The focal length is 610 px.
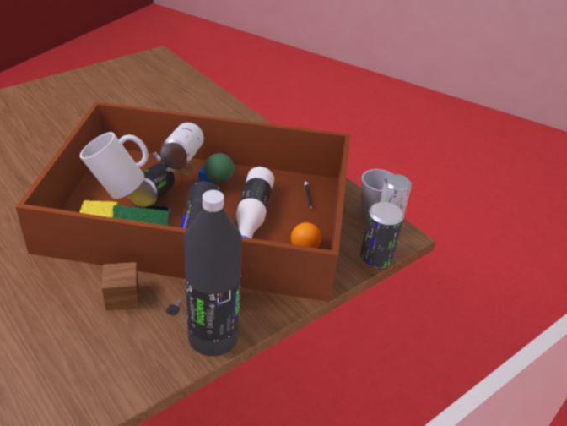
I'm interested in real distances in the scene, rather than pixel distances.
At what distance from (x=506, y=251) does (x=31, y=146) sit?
2.05 m

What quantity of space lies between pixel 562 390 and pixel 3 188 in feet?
3.93

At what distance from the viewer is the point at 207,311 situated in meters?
0.96

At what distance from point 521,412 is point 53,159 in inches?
38.29

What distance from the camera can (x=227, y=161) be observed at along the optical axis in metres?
1.34

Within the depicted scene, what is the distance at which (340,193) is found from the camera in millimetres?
1213

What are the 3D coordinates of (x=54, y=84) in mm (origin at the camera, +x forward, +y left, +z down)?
(1707, 650, -363)

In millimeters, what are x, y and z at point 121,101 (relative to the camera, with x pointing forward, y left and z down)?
(1663, 446, -307)

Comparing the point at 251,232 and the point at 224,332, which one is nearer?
the point at 224,332

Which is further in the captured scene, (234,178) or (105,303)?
(234,178)

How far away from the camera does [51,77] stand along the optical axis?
1.74m

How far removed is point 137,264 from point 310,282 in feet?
1.08

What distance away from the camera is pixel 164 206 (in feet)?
4.31

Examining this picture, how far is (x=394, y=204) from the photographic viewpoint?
4.067 feet

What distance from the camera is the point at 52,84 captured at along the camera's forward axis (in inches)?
67.32

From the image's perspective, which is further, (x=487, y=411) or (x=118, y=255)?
(x=118, y=255)

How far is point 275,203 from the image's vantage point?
4.472 feet
